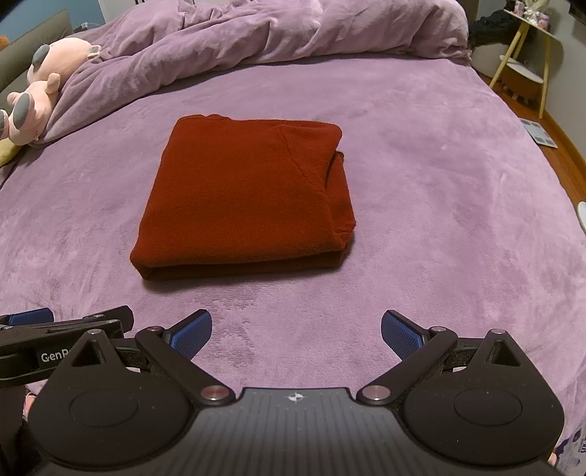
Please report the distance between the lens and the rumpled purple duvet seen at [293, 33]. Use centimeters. It's 48.7 cm away.
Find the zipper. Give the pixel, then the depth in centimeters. I can't find the zipper in this picture.
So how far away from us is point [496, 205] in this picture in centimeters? Estimated at 27.8 cm.
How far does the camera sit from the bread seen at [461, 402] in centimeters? I can't see the bread here.
